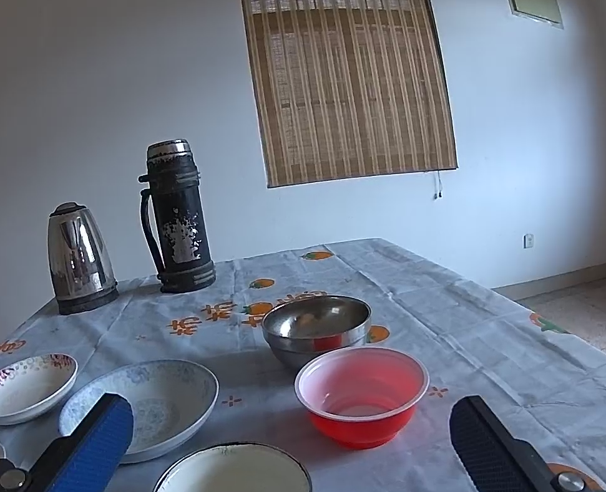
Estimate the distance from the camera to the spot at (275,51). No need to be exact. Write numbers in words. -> Two hundred centimetres.
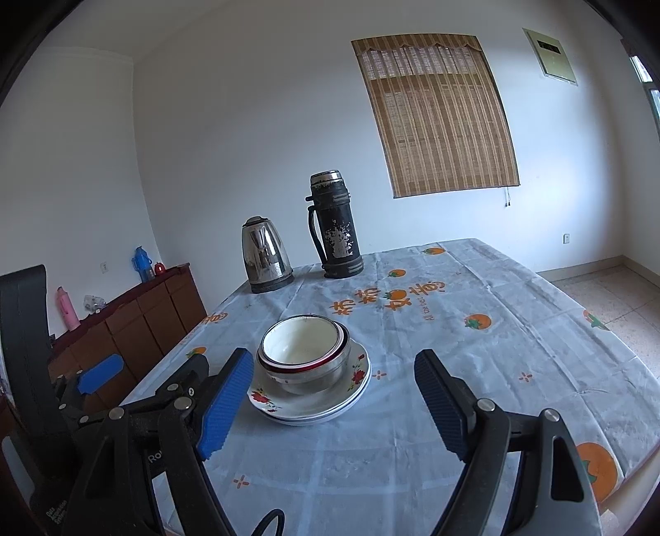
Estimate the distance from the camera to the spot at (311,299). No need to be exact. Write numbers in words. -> Sixty-eight centimetres.
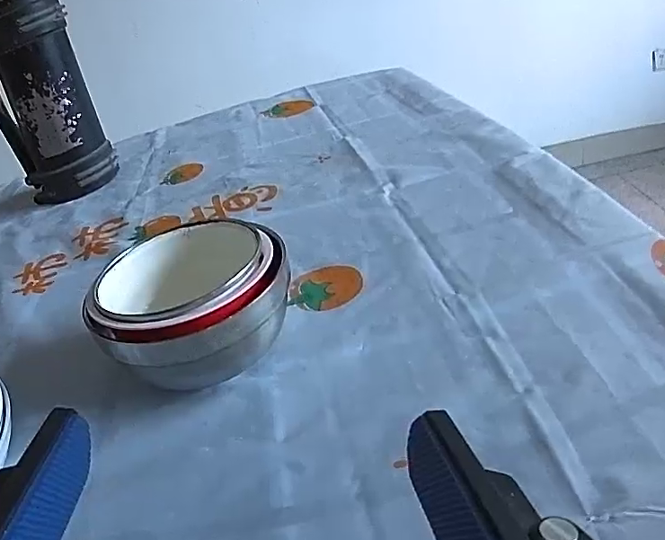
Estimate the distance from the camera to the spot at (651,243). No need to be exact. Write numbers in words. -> Thirty-five centimetres.
